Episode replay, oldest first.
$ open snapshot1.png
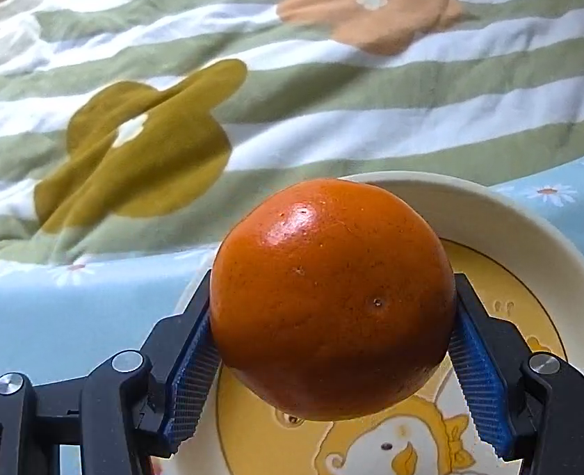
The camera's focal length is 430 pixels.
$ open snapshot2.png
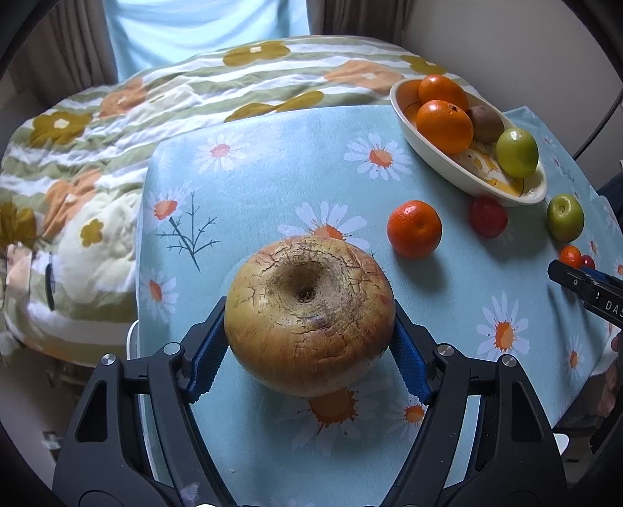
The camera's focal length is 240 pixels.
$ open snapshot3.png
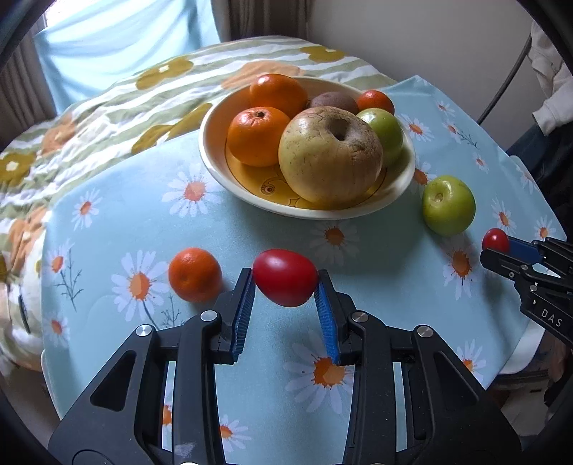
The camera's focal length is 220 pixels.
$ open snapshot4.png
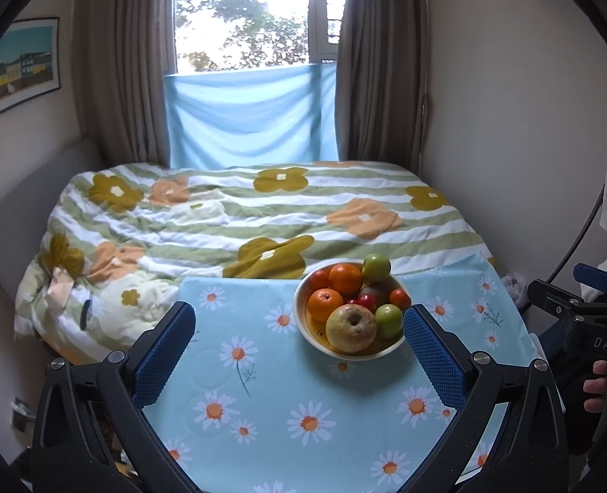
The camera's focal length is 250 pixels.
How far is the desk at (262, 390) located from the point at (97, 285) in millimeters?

Looks like 766 millimetres.

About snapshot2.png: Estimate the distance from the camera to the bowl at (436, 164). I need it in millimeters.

167 millimetres.

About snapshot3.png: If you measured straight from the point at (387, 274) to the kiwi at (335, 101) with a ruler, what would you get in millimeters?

Approximately 167 millimetres.

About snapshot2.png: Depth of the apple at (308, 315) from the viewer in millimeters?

I'd estimate 74 millimetres.

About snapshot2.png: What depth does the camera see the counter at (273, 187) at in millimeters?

The counter at (273, 187) sits about 180 millimetres away.

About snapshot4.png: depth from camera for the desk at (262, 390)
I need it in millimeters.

The camera is 311 millimetres from the desk at (262, 390).

